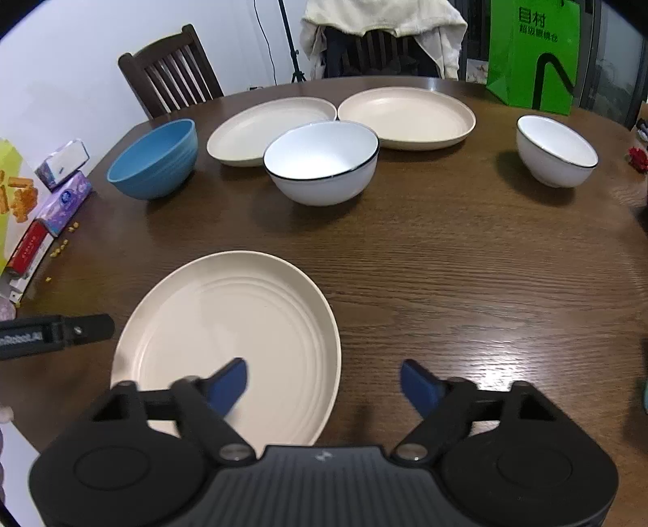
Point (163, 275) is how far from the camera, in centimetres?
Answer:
around 29.2 centimetres
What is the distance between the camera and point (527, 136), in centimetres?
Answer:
around 24.7 centimetres
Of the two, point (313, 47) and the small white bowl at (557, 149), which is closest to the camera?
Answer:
the small white bowl at (557, 149)
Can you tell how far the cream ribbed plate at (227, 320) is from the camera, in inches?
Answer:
around 9.4 inches
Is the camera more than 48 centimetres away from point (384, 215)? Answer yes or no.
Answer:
no
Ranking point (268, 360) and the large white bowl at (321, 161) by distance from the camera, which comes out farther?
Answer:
the large white bowl at (321, 161)
